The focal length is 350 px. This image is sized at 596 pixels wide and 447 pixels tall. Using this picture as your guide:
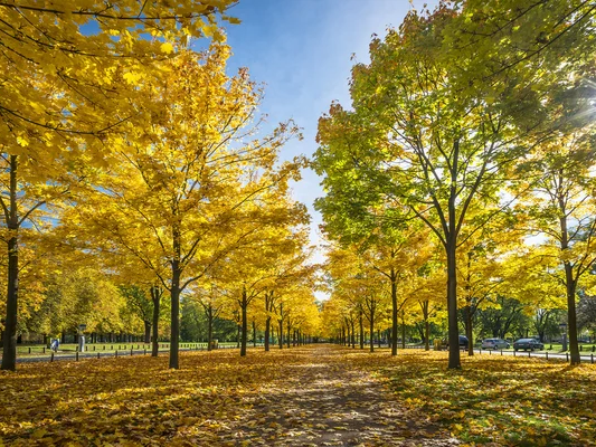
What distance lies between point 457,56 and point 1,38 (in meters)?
5.67

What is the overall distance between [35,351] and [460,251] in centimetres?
4028

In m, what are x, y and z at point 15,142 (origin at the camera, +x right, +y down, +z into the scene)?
(-3.32, -0.95, 4.31)

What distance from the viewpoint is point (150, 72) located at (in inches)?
164

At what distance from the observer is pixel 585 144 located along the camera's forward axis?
763cm

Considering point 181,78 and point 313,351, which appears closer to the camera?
point 181,78

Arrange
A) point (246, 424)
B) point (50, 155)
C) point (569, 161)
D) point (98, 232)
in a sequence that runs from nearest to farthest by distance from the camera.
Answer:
point (50, 155)
point (246, 424)
point (569, 161)
point (98, 232)

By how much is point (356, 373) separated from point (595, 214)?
12809 mm

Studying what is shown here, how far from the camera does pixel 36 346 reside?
44127 millimetres

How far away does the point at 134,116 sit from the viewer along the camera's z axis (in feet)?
14.8

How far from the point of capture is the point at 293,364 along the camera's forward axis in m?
16.8

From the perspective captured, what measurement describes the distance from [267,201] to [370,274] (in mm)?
12646

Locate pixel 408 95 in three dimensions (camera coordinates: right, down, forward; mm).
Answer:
(4136, -4767, 13062)

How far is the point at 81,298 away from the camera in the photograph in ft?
157

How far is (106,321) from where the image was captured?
55319 millimetres

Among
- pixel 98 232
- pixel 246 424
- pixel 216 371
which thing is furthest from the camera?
pixel 216 371

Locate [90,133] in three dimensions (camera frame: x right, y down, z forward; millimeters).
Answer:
(-2519, -1093, 4419)

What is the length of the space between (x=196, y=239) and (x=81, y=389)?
5556 mm

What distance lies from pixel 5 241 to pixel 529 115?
17.8 meters

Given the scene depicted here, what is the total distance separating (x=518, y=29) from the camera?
501 cm

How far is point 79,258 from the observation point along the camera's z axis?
12405 millimetres

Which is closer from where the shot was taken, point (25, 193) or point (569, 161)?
point (569, 161)

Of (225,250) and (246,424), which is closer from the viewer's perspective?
(246,424)
